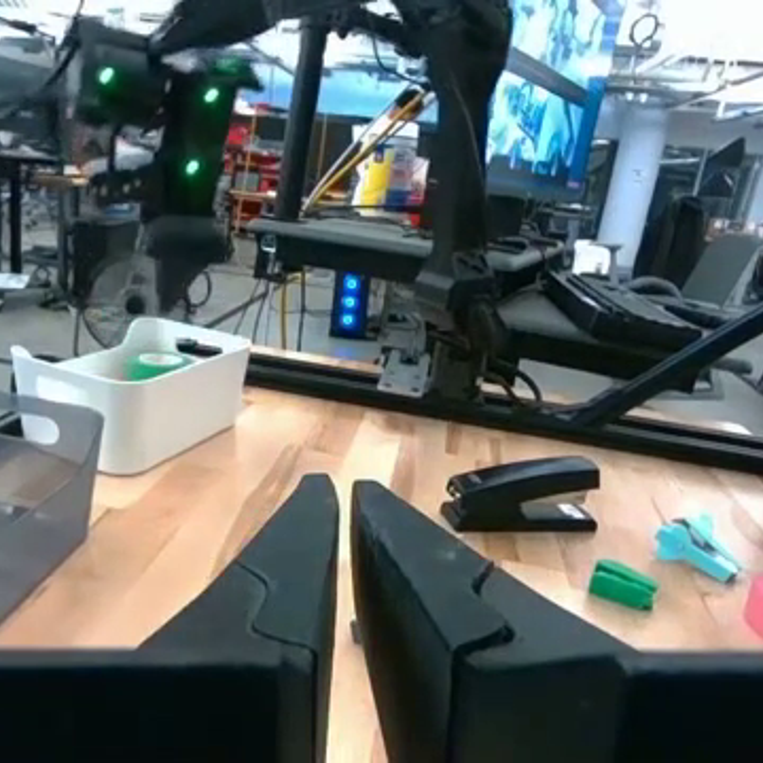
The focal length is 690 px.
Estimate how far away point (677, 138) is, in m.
4.08
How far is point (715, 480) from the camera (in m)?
0.70
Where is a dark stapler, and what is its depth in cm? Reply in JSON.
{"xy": [518, 497], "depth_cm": 52.9}
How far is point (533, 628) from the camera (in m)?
0.06
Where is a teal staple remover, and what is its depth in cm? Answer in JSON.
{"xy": [687, 543], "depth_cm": 51.9}
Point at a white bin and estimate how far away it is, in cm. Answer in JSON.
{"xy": [170, 412], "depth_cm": 59.5}
